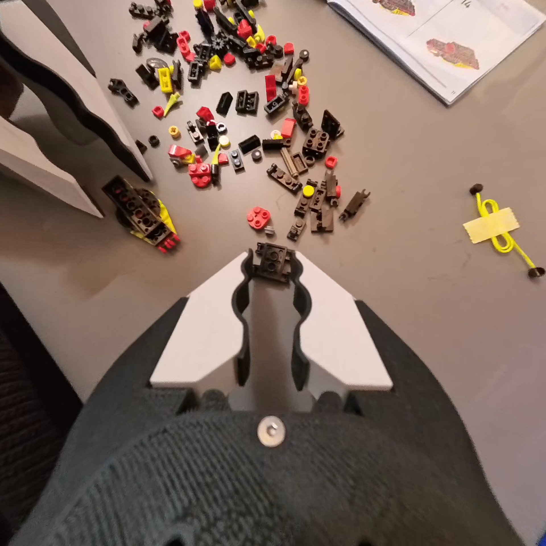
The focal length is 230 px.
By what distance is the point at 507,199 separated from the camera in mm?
164

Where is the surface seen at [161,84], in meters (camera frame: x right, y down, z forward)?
(-0.090, -0.152, 0.184)

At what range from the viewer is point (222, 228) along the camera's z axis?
0.570ft

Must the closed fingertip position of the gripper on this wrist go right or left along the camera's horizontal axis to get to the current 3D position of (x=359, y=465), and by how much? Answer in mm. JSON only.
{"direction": "right", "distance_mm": 17}

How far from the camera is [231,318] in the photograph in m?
0.084

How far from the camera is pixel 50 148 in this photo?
0.190 meters

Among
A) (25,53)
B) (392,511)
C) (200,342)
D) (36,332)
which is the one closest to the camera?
(392,511)

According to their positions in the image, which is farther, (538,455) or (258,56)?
(258,56)

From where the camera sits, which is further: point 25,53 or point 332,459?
point 25,53

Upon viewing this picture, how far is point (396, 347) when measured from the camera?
0.241ft

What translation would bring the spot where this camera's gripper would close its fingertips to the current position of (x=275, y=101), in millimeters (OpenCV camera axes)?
(2, -121, 28)

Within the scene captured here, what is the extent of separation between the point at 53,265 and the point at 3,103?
0.364 ft

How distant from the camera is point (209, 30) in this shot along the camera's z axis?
192 millimetres

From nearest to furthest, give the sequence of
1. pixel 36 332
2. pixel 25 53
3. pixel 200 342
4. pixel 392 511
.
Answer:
1. pixel 392 511
2. pixel 200 342
3. pixel 25 53
4. pixel 36 332

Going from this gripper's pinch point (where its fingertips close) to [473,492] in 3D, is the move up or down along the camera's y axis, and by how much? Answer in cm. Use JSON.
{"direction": "down", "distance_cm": 5.7}

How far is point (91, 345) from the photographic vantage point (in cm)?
16.7

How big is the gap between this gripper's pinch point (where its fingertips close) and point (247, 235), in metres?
0.030

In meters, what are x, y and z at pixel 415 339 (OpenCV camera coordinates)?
(0.097, 0.045, 0.156)

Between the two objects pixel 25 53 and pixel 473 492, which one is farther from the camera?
pixel 25 53

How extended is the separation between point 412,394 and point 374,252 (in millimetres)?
120

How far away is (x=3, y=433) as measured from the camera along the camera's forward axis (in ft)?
0.403

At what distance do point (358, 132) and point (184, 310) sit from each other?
0.598 ft

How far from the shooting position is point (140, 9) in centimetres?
19.7

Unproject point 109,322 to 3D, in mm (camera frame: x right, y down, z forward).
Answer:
(-120, 36, 168)

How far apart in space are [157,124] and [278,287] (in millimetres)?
167

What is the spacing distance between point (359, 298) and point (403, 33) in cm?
21.4

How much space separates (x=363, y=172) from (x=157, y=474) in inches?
7.67
